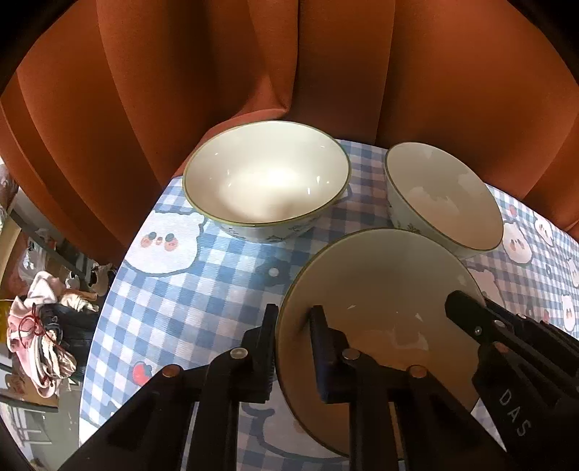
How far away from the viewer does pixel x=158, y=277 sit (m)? 0.181 m.
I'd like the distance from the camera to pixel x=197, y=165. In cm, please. Maybe 15.7 cm.
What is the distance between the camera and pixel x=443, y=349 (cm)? It's about 11.1 cm away.
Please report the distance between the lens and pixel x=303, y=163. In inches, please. 7.4 in, roughly.
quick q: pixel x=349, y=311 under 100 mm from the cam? No.
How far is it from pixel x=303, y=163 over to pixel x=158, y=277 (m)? Best guess: 0.169 m.
